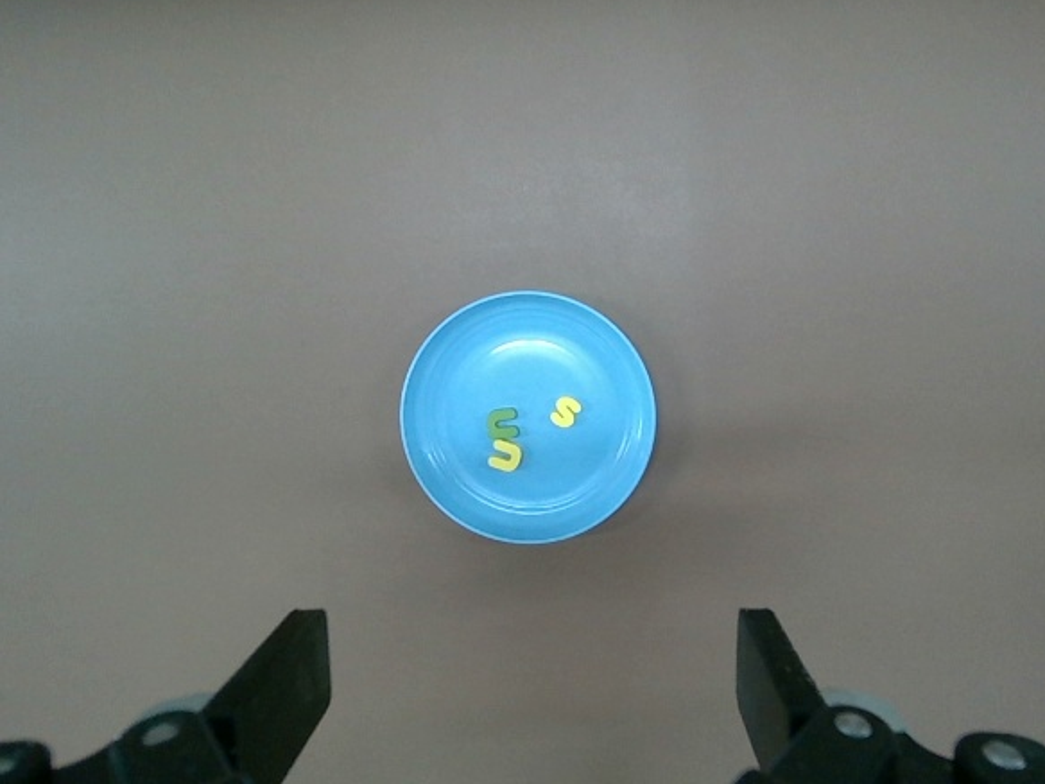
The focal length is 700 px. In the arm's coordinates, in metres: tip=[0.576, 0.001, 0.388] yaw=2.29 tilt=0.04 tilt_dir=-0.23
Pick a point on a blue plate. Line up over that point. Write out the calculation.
Blue plate: pixel (508, 370)
Going straight down, the gripper lands at: (582, 385)
Gap right in the image ~ -0.058 m
Gap up in the image ~ 0.012 m
Image right, in the arm's axes = (cos(yaw), sin(yaw)) = (cos(2.29), sin(2.29)) = (-0.659, 0.752)
Image up, in the arm's axes = (-sin(yaw), cos(yaw)) = (-0.752, -0.659)
Move = gap right * image right + gap up * image up = -0.058 * (-0.659, 0.752) + 0.012 * (-0.752, -0.659) = (0.029, -0.052) m
New position = tip + move = (0.576, 0.001) + (0.029, -0.052) = (0.605, -0.051) m
Length of the move = sqrt(0.029**2 + (-0.052)**2) = 0.060 m
Lined up before moving (within 0.02 m)? 0.060 >= 0.02, so no
